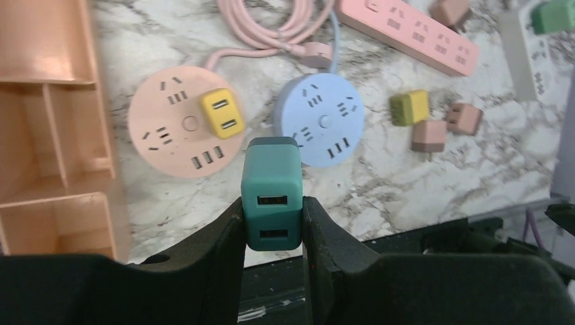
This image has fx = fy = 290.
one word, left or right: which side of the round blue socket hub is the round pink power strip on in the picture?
left
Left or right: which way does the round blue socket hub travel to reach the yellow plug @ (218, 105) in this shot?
left
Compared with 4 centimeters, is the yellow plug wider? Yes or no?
no
